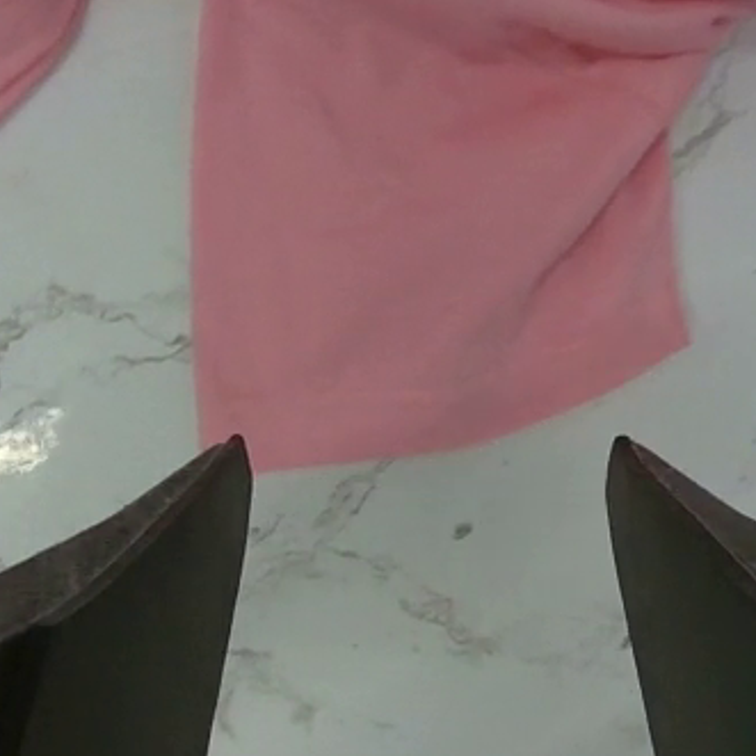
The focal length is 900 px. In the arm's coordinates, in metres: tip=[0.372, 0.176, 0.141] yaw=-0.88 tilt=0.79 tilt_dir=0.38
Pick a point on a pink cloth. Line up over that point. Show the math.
Pink cloth: pixel (473, 3)
Where the gripper would land: (298, 373)
Offset right in the picture ≈ 0.053 m
Offset up in the picture ≈ 0.111 m
Picture right, in the arm's axes = (cos(yaw), sin(yaw)) = (cos(-0.88), sin(-0.88)) = (0.637, -0.771)
Picture up, in the arm's axes = (-sin(yaw), cos(yaw)) = (0.771, 0.637)
Move = offset right · picture right + offset up · picture up = 0.053 · (0.637, -0.771) + 0.111 · (0.771, 0.637) = (0.119, 0.030) m
Target = tip + move = (0.372, 0.176) + (0.119, 0.030) = (0.491, 0.206) m
Distance to move = √(0.119² + 0.030²) = 0.123 m
Lined up to begin with (within 0.02 m)? 0.123 ≥ 0.02, so no
